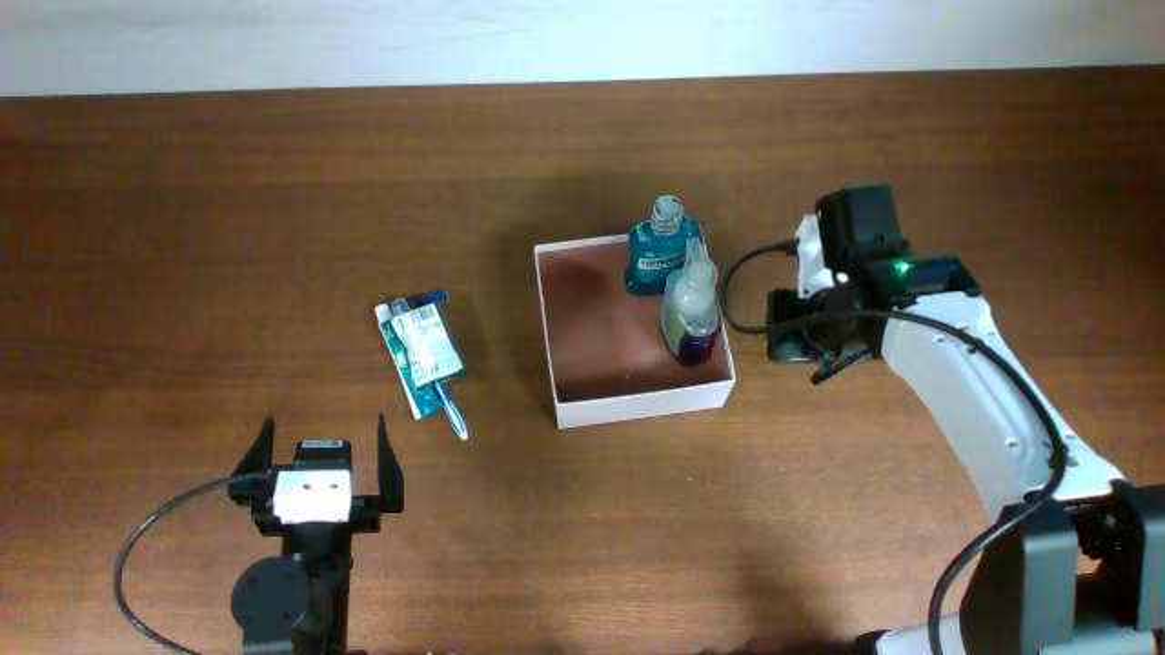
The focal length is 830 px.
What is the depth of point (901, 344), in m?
0.576
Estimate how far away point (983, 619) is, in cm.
47.4
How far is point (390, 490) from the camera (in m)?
0.732
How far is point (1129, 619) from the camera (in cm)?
45.1
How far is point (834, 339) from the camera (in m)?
0.718
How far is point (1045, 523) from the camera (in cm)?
42.9
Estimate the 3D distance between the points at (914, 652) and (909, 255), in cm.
30.5
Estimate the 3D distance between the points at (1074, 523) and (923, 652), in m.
0.200
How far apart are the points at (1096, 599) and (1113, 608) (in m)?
0.008
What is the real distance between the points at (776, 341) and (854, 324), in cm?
14.3
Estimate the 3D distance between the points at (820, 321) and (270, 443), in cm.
50.4
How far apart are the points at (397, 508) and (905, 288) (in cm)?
47.6
